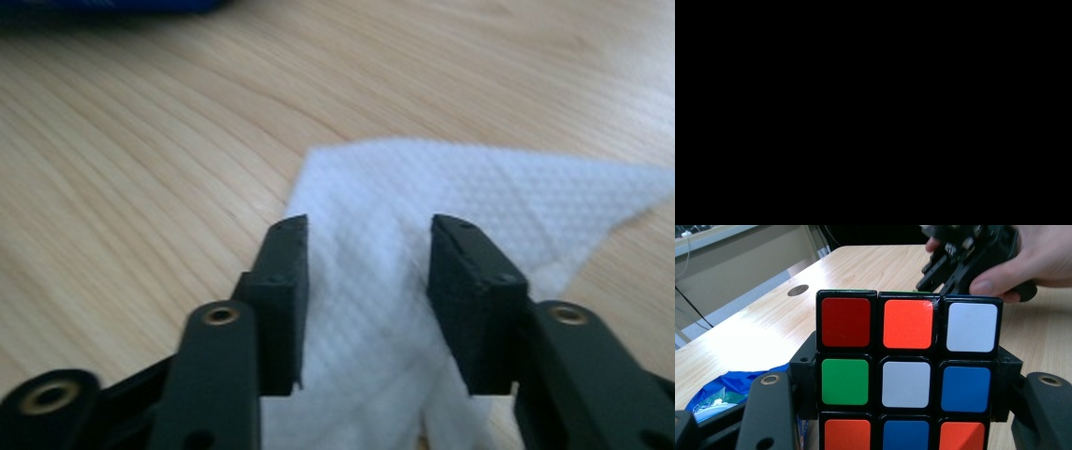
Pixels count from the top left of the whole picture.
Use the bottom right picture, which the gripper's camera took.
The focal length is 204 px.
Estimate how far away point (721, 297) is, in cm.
132.9
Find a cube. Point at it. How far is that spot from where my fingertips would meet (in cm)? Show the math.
Where the fingertips would meet: pixel (891, 349), depth: about 11.2 cm
Cube: pixel (906, 376), depth: about 7.0 cm
Ahead = object depth - fingertip depth = 7.0 - 11.2 = -4.2 cm
Right of the fingertips: about 0.1 cm
Down from the fingertips: about 0.7 cm
Straight-line distance = sqrt(ahead^2 + right^2 + down^2) = sqrt((-4.2)^2 + 0.1^2 + 0.7^2) = 4.3 cm
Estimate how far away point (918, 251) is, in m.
0.457
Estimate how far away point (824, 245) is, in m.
1.784
